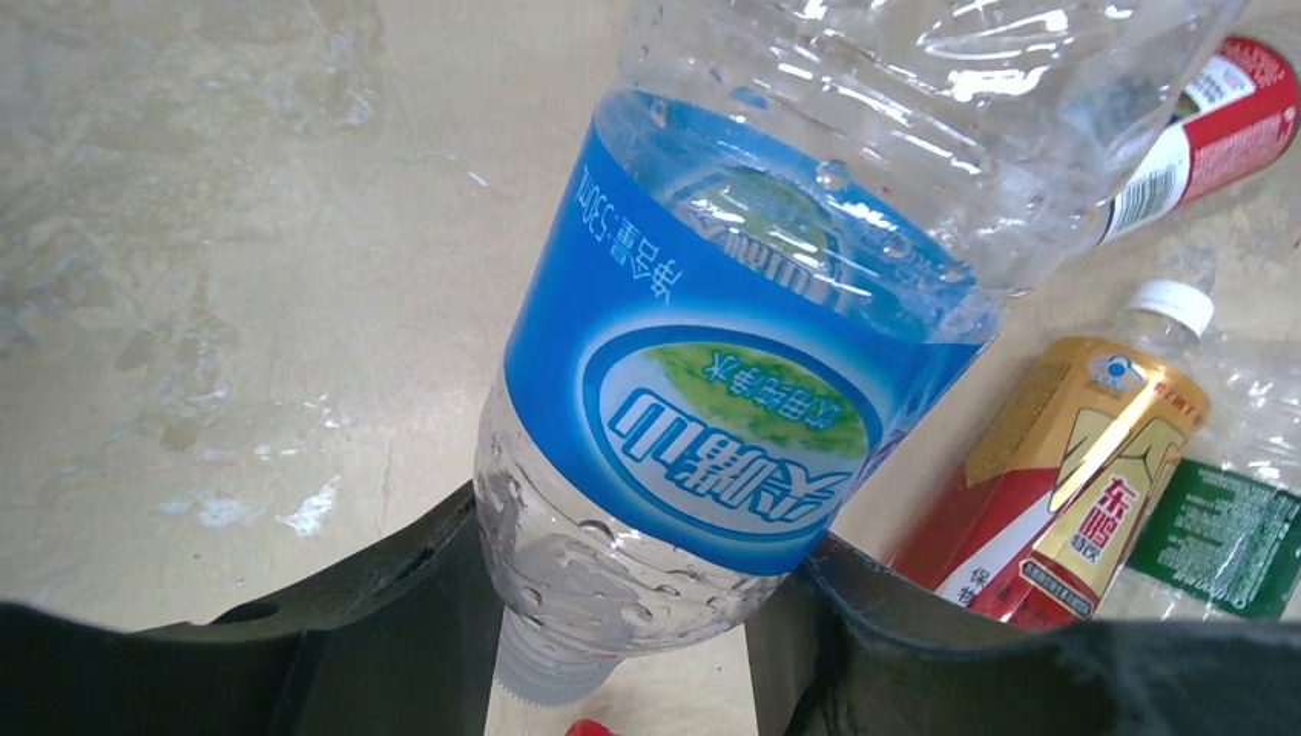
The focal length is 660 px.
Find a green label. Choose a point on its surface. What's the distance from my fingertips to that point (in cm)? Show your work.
Where the fingertips would meet: pixel (626, 481), depth ~ 14.8 cm
Green label: pixel (1217, 548), depth ~ 26.9 cm
Forward = object depth - fingertip depth = 26.9 - 14.8 = 12.1 cm
Right of the fingertips ~ 23.7 cm
Down from the fingertips ~ 4.8 cm
Total distance = sqrt(forward**2 + right**2 + down**2) = sqrt(12.1**2 + 23.7**2 + 4.8**2) = 27.0 cm
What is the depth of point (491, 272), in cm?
28.7
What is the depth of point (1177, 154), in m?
0.25
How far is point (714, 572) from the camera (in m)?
0.09
